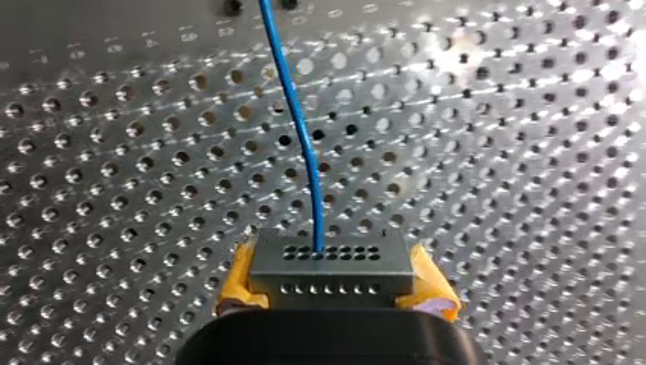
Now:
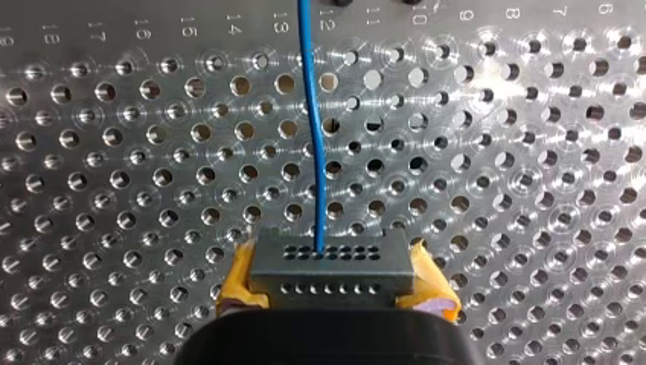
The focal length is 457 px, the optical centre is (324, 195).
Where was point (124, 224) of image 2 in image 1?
[83, 212]
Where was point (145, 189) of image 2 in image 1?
[96, 181]
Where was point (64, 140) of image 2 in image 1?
[23, 148]
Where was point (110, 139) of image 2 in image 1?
[61, 143]
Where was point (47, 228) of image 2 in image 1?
[19, 224]
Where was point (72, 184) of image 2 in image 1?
[34, 184]
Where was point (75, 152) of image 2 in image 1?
[36, 158]
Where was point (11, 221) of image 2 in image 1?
out of view
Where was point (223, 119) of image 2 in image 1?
[153, 116]
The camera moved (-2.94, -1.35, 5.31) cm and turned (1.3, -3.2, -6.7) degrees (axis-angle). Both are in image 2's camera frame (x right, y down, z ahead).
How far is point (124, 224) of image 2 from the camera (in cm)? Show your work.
Match in image 1: (83, 212)
Lens distortion: small
Without the rotation = (83, 212) rotated by (-1.3, 3.2, 6.7) degrees = (114, 196)
Parallax in y = 196 − 224 = -28 px
Pixels from centre = 196 − 195 = 1 px
Depth = (focal length × move down − pixels from centre × move ahead) ÷ parallax = (457 × (-1.35) − 1 × 5.31) ÷ (-28) = (-616.95 − 5.31) ÷ (-28) = -622.26 ÷ (-28) = 22.2 cm
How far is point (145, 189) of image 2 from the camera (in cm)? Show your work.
Match in image 1: (96, 181)
Lens distortion: small
Without the rotation = (96, 181) rotated by (-1.3, 3.2, 6.7) degrees = (130, 167)
Parallax in y = 167 − 189 = -22 px
Pixels from centre = 167 − 195 = -28 px
Depth = (focal length × move down − pixels from centre × move ahead) ÷ parallax = (457 × (-1.35) − (-28) × 5.31) ÷ (-22) = (-616.95 − (-148.68)) ÷ (-22) = -468.27 ÷ (-22) = 21.3 cm
